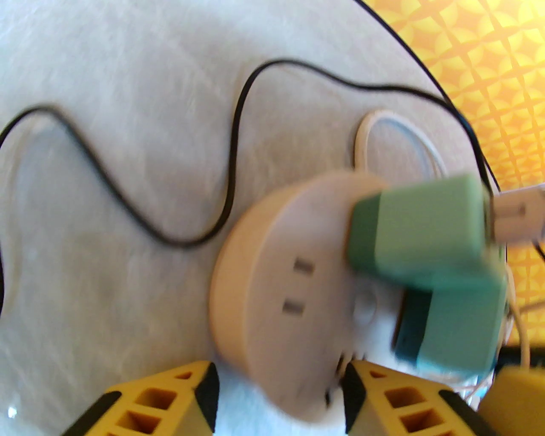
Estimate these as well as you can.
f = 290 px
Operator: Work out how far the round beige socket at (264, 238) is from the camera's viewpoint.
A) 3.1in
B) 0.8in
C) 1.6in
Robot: A
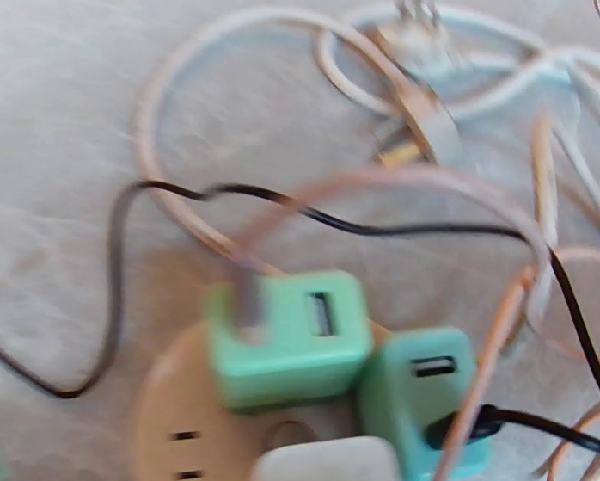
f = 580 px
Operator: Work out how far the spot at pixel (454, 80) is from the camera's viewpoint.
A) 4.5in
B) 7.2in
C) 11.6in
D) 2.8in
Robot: C
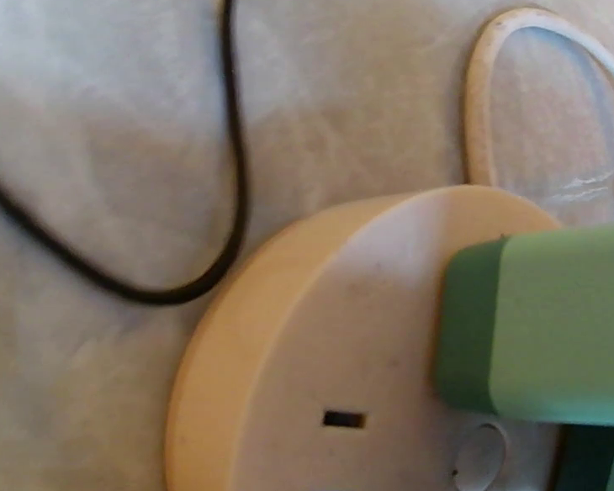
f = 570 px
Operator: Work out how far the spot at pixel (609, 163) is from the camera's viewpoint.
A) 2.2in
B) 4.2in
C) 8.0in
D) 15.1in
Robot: C
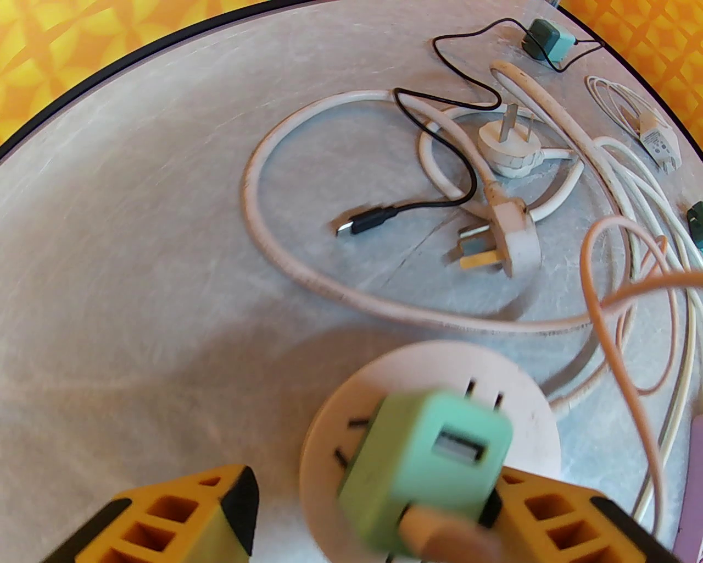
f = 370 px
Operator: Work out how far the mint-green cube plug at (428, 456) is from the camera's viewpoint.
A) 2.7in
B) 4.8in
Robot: A
